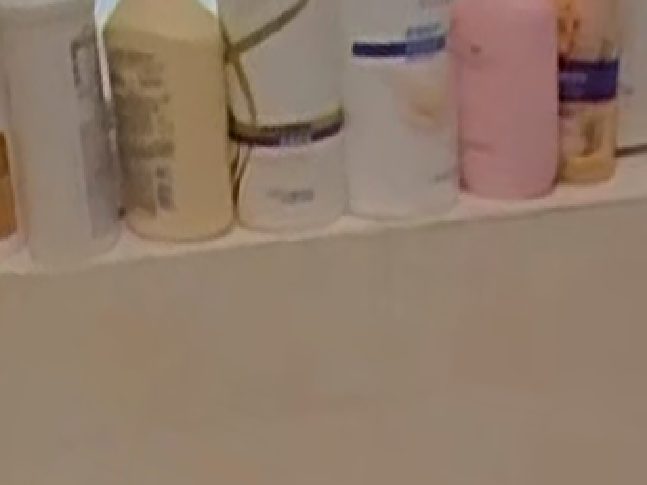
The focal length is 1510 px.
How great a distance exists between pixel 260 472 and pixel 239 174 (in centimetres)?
26.1

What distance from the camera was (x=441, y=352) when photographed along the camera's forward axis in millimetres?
1047

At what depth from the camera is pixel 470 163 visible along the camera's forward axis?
3.105 ft

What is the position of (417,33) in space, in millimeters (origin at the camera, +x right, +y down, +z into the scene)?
(51, -116, 845)

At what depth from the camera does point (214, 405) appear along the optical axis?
101.9 cm

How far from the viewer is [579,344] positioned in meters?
1.130

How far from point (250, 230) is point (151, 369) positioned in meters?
0.127

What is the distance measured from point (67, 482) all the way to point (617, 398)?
428mm

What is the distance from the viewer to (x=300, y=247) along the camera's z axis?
0.920 m

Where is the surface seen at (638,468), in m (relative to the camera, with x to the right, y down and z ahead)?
(0.252, 0.182, 1.241)

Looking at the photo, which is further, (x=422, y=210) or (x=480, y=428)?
(x=480, y=428)

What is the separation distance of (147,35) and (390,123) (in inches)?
6.08

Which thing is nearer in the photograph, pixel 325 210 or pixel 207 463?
pixel 325 210

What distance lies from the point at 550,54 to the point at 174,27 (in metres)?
0.234

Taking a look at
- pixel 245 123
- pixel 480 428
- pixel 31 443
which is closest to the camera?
pixel 245 123

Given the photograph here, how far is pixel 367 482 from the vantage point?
112.0cm

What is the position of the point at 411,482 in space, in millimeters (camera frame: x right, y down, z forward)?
(65, 179, 1140)

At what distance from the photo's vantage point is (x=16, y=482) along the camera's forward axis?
1007 mm

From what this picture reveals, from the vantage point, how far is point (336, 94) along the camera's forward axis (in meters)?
0.885

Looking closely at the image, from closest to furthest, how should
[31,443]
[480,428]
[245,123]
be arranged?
[245,123]
[31,443]
[480,428]

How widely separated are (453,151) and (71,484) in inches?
13.81

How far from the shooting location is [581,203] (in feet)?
3.266

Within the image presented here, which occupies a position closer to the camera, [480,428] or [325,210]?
[325,210]
